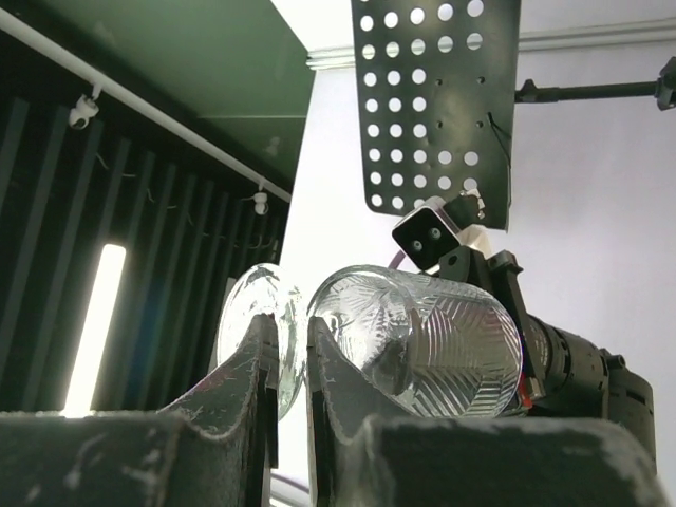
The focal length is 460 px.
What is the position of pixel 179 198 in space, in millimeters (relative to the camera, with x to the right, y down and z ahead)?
(-810, -282, 2271)

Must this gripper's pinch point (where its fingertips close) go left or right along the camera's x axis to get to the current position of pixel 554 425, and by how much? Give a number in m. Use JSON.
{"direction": "right", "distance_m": 0.030}

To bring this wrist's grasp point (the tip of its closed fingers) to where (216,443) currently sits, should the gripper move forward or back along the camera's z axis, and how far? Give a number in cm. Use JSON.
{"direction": "back", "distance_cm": 10.7}

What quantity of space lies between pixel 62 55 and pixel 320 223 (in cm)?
127.8

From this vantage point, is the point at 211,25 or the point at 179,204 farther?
the point at 179,204

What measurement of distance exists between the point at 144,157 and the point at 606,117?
1.821 meters

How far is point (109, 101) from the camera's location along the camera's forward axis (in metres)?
1.780

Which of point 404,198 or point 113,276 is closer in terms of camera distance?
point 404,198

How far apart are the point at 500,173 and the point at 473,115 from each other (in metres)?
0.098

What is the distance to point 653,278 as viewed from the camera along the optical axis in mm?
790

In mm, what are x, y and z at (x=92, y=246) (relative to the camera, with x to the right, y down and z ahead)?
(-1033, -29, 1844)

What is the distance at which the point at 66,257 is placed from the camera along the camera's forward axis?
1698mm

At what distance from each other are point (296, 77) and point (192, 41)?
0.351 m

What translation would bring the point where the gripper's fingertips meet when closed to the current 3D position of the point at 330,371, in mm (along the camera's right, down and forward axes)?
(13, 3, -55)

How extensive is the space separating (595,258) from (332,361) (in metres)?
0.855

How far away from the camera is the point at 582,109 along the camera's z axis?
87.3cm

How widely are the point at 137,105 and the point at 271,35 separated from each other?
84.0 centimetres

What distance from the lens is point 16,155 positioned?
160.7 cm

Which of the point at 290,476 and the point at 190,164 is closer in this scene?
the point at 290,476

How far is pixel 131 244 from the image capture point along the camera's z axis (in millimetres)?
2032

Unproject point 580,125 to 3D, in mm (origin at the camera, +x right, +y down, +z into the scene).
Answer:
(446, -237, 872)

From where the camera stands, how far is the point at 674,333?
767 mm

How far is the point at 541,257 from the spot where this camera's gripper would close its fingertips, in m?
0.809

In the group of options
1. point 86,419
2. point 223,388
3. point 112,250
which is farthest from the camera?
point 112,250

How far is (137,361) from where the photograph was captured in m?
2.133

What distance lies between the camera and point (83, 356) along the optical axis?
72.45 inches

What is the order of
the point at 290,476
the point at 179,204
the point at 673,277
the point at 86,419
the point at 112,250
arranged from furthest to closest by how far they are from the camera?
the point at 179,204 → the point at 112,250 → the point at 290,476 → the point at 673,277 → the point at 86,419
